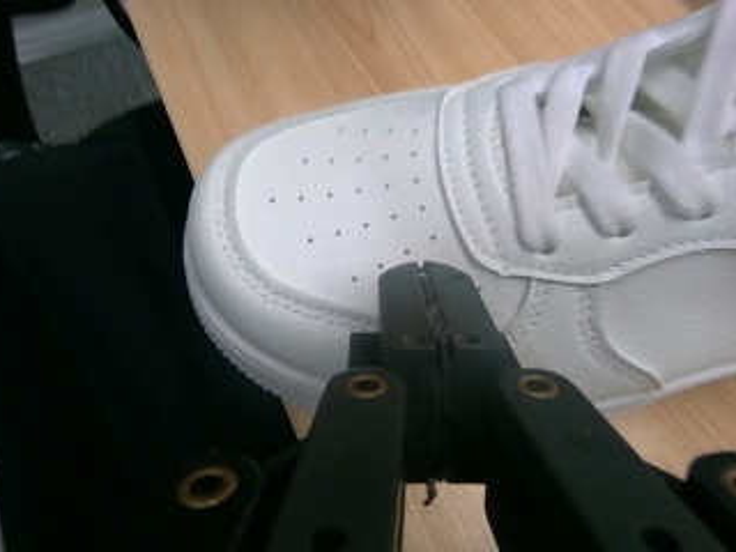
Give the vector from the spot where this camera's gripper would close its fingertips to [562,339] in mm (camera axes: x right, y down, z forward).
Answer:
(36, 9, 9)

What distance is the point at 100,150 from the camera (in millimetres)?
282

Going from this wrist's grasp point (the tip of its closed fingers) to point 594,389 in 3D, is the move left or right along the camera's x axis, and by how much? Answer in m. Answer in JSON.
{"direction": "right", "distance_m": 0.040}

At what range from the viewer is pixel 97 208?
258 mm

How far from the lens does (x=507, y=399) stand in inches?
2.70

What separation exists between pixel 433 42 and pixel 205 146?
0.116 metres

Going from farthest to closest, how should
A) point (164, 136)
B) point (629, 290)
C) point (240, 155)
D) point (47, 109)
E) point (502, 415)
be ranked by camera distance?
point (47, 109) > point (164, 136) > point (240, 155) > point (629, 290) > point (502, 415)

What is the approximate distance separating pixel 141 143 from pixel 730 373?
291 millimetres

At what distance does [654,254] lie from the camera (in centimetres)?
10.9

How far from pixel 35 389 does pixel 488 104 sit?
0.677ft

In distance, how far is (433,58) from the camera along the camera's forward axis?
9.06 inches

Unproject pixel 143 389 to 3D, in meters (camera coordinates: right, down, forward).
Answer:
(-0.098, 0.050, 0.221)

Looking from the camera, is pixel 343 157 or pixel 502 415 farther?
pixel 343 157

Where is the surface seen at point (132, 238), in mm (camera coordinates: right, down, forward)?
(-119, -19, 254)

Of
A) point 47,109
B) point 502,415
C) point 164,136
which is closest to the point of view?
point 502,415

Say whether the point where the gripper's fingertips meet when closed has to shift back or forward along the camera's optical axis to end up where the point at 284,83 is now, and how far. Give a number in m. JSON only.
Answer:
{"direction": "forward", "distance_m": 0.110}

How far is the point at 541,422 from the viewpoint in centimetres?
6.3

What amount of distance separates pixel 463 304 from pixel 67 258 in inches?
8.70

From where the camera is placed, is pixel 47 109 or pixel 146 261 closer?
pixel 146 261

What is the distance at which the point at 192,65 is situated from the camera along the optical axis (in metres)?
0.227

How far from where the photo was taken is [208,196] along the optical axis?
5.31 inches

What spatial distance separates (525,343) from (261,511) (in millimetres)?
73

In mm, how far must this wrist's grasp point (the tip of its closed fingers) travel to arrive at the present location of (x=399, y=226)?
18

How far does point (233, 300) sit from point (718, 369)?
0.411 feet

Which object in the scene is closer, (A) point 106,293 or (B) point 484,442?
(B) point 484,442

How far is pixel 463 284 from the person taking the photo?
9.7 centimetres

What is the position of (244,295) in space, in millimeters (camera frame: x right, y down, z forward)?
(-32, 5, 130)
